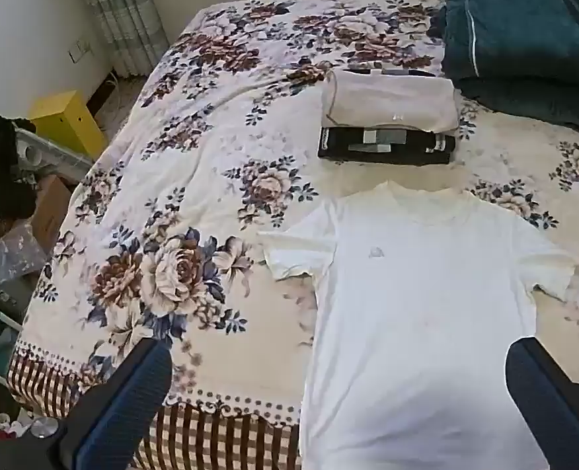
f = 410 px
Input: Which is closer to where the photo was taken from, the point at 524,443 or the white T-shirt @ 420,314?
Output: the point at 524,443
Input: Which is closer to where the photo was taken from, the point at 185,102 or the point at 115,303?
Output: the point at 115,303
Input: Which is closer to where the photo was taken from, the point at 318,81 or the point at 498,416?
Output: the point at 498,416
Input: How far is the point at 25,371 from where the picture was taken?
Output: 80.9 cm
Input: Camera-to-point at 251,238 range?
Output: 88.2 cm
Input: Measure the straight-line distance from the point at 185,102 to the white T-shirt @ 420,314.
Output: 94.1 cm
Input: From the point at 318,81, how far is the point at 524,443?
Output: 106.8 cm
